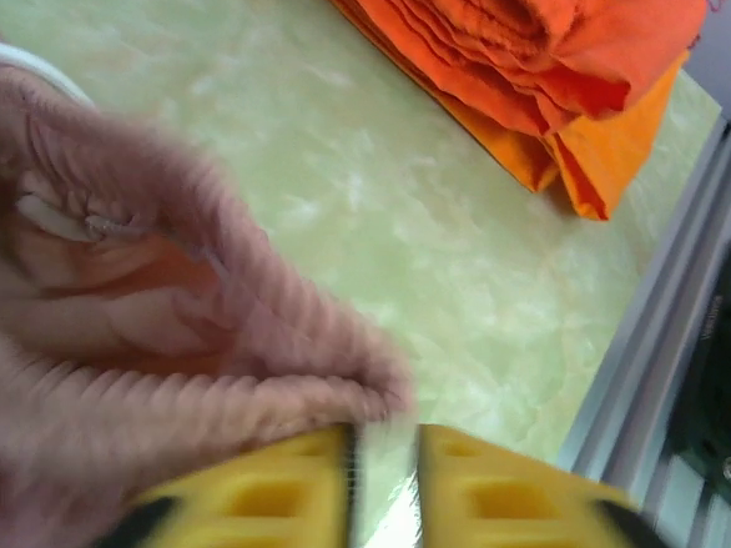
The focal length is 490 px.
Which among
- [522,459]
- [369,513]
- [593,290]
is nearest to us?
[522,459]

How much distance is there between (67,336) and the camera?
0.555 feet

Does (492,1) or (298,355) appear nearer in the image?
(298,355)

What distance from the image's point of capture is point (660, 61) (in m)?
0.244

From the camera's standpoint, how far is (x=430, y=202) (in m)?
0.259

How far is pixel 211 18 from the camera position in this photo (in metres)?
0.253

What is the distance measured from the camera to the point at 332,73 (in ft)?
0.886

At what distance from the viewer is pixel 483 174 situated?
0.283 metres

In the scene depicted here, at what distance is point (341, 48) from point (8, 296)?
8.15 inches

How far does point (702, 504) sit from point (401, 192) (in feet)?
0.743

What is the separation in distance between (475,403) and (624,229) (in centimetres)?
17.4

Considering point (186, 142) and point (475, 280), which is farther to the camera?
point (475, 280)

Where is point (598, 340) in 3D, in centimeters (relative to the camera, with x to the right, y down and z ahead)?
(12.9, 3.6, 26.7)

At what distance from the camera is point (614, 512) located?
0.060 m

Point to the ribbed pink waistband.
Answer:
(167, 418)

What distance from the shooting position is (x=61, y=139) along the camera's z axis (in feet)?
0.531

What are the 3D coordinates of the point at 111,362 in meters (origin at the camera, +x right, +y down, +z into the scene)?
(-0.085, 0.030, 0.166)

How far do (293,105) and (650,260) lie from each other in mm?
244
